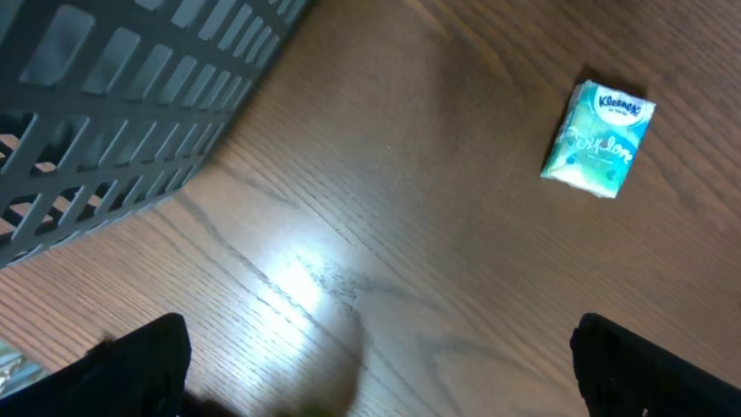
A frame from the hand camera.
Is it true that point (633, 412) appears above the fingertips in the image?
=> No.
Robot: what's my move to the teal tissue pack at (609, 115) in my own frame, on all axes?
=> Right 6.5 inches, up 0.1 inches and forward 8.2 inches.
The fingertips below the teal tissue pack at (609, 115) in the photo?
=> Yes.
